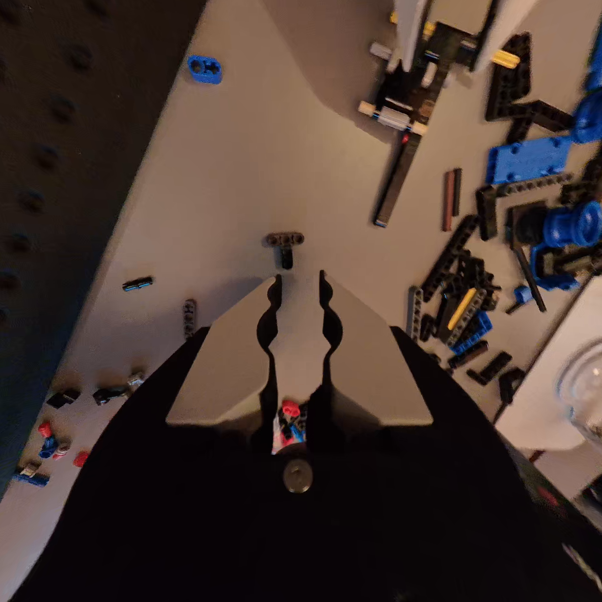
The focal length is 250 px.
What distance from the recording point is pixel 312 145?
0.150 metres

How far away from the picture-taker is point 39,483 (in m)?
0.190

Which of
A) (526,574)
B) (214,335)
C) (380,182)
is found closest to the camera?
(526,574)

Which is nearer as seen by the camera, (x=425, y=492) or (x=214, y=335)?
(x=425, y=492)

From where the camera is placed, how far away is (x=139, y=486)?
0.167ft

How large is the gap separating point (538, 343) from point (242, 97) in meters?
0.326

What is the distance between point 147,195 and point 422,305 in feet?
0.681

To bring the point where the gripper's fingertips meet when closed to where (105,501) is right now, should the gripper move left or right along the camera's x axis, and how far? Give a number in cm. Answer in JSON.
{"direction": "left", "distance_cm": 3.8}

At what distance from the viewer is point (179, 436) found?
6.0 centimetres

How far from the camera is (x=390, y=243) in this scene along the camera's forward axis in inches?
7.17

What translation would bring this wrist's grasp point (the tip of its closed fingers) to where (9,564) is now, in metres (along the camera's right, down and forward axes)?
(-0.254, 0.244, 0.067)

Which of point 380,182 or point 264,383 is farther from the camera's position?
point 380,182

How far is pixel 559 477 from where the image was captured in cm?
35.9

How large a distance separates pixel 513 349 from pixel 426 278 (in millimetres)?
135

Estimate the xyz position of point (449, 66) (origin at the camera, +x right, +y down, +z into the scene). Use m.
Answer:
(0.080, -0.127, 0.137)

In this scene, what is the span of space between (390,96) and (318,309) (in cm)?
13.5

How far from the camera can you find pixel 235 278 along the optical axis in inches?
6.70

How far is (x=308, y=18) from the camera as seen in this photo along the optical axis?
0.421 feet

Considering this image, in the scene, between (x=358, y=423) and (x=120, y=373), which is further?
(x=120, y=373)

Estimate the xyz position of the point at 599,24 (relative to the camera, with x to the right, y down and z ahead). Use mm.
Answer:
(182, -169, 154)

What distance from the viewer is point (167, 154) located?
13.8cm

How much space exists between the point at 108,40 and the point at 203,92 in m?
0.039

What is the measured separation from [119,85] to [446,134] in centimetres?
18.1

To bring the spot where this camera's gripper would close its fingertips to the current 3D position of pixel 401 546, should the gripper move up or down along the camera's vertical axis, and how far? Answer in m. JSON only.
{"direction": "down", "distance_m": 0.055}

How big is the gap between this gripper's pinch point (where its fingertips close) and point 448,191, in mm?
118

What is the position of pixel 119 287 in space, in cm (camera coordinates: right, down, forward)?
(-11.3, -0.8, 15.8)

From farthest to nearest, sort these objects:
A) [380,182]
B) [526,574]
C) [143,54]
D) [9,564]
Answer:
[9,564]
[380,182]
[143,54]
[526,574]
